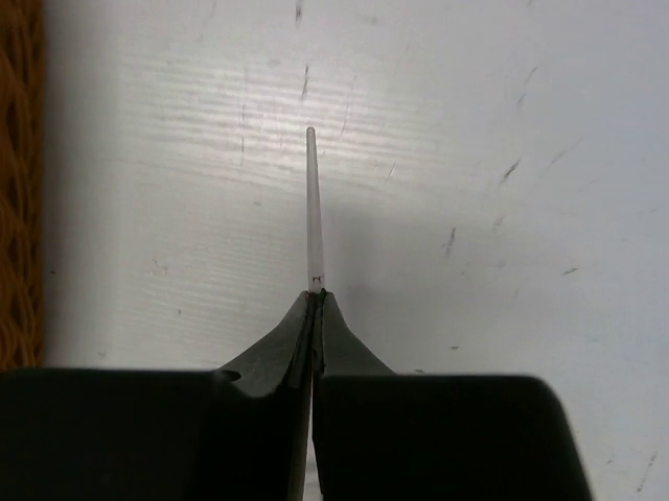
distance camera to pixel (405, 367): 0.213 m.
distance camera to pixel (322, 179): 0.197 m.
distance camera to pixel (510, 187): 0.199 m.
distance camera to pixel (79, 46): 0.185 m.
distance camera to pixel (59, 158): 0.193 m.
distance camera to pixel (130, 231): 0.199 m.
